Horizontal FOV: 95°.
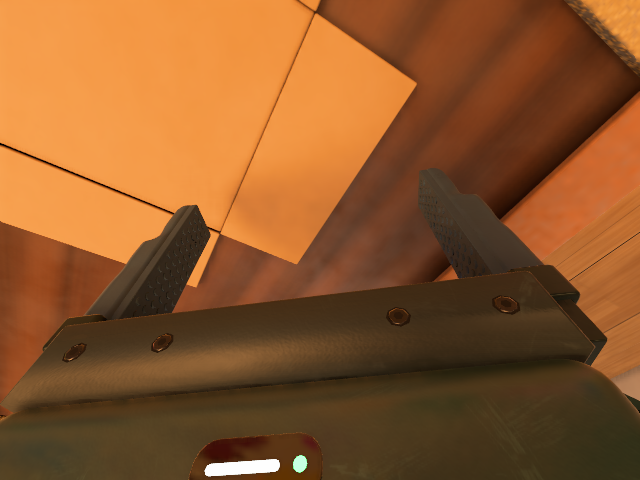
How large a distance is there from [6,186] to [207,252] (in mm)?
124

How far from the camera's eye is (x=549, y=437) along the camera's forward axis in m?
0.039

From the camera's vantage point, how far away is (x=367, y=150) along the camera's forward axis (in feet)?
0.564

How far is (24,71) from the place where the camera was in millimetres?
148

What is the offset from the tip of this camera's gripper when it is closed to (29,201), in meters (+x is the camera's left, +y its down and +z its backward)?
(0.179, -0.007, -0.037)

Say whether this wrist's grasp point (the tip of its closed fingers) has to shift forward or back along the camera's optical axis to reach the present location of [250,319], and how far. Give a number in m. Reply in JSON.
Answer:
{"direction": "back", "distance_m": 0.086}

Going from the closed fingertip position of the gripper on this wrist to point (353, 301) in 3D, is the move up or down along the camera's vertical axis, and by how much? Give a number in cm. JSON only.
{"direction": "down", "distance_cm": 3.2}

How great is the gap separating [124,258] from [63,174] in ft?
0.219

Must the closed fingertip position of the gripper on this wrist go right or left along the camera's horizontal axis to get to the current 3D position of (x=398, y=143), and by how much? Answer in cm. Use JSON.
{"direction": "right", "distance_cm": 5.3}

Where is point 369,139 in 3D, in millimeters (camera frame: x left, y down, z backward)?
(-28, -57, -168)

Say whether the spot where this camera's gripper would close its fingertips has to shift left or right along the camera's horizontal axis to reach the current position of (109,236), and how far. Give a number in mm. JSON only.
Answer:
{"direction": "left", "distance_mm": 140}

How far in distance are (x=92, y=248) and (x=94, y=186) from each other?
0.054m

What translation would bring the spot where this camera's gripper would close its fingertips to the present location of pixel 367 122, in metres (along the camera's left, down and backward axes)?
(-0.032, -0.047, -0.011)

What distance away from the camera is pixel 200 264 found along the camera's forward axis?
22.1 centimetres

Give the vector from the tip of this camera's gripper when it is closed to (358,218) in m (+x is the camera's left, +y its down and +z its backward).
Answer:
(-0.033, 0.003, -0.054)

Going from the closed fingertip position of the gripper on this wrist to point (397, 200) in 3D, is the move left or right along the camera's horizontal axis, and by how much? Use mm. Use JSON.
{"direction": "right", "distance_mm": 58}

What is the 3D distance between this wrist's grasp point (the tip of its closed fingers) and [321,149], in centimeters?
4.0

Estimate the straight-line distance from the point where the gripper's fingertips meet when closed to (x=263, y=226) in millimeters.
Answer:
61

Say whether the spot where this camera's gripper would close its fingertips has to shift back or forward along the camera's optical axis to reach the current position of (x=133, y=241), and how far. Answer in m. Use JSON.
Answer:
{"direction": "forward", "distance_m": 0.057}

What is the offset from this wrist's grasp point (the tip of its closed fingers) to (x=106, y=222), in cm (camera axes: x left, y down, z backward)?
(13.7, 0.6, -4.7)
